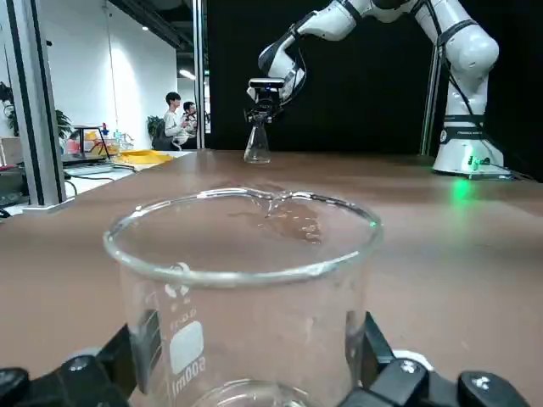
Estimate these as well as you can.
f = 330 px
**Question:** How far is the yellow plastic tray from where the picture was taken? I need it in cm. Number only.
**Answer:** 123.1

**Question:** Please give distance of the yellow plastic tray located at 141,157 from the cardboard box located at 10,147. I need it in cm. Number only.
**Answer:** 38.7

